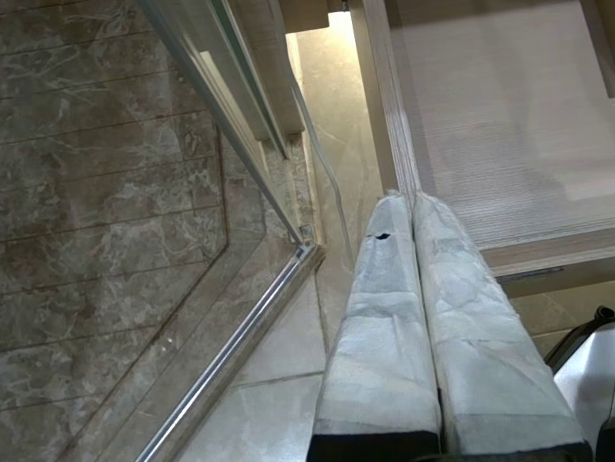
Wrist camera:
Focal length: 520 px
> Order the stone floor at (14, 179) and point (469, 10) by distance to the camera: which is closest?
Point (469, 10) is nearer the lens.
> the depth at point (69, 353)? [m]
The camera is 0.754 m from point (69, 353).
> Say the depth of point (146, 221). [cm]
I'd estimate 79.6 cm.
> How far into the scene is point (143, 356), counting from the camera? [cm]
Depth: 74.1 cm.
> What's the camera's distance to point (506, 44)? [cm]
Close to 53.2 cm.
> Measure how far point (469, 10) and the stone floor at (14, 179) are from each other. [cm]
About 70.7 cm, straight-line.
